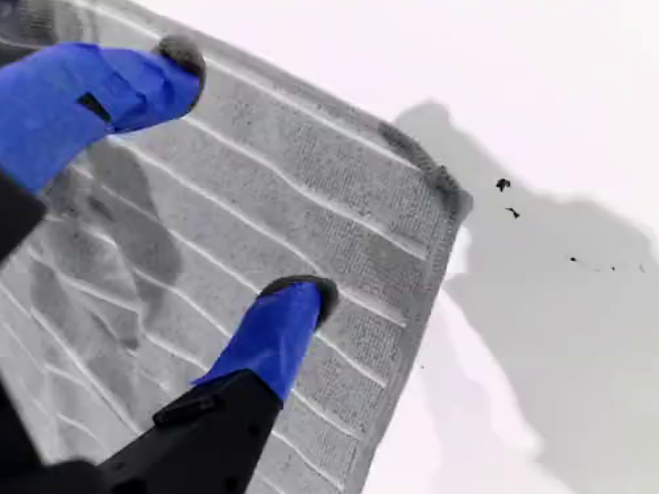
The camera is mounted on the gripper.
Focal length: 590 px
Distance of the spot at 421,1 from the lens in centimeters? 16.1 cm.
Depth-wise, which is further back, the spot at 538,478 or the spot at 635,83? The spot at 538,478.
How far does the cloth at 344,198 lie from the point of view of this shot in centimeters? 18.2 cm.
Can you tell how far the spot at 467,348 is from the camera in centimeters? 17.4 cm.
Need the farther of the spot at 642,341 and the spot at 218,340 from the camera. The spot at 218,340.
